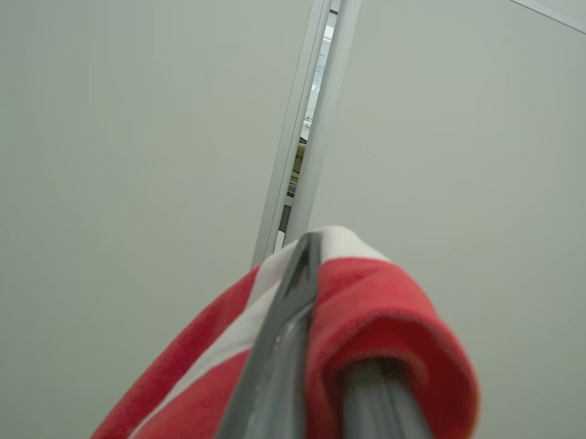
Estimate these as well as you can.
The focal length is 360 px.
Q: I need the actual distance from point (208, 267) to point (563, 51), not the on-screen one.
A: approx 0.807 m
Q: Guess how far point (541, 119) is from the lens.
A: 0.665 m.
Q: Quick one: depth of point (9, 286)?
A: Its depth is about 0.542 m.
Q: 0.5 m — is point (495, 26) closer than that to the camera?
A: Nope
